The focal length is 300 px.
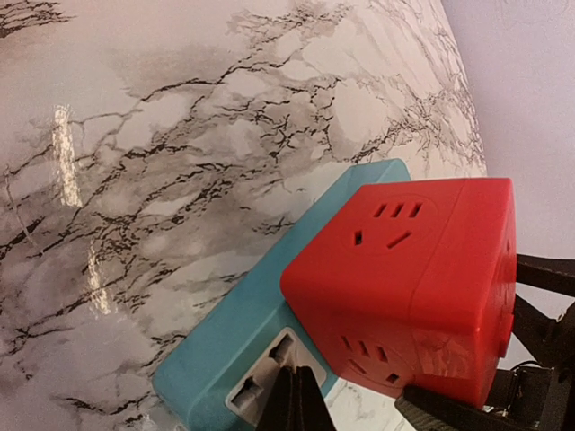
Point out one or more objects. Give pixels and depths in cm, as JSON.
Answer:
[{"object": "red plug", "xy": [413, 270], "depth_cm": 6.7}, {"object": "teal strip", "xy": [252, 314], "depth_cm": 9.4}]

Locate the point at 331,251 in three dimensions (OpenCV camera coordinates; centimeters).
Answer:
(1.1, 0.9, 8.9)

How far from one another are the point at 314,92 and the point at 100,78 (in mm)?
110

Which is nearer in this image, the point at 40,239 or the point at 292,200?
the point at 40,239

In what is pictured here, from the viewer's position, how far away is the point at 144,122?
0.315ft

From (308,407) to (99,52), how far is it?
5.21 inches

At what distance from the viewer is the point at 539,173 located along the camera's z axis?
0.408 meters

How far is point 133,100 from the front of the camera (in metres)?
0.093

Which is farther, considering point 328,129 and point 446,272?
point 328,129

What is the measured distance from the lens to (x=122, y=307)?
0.088m

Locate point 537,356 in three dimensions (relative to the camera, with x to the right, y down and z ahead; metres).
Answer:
(0.123, 0.068, 0.108)

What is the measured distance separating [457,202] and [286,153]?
0.084 meters

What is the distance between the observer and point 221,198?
0.117 m

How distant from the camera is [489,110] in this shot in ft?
1.449

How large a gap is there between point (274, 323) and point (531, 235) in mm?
569

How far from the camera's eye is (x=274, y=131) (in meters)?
0.136

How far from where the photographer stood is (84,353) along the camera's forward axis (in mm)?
77

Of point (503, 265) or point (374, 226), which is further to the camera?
point (374, 226)
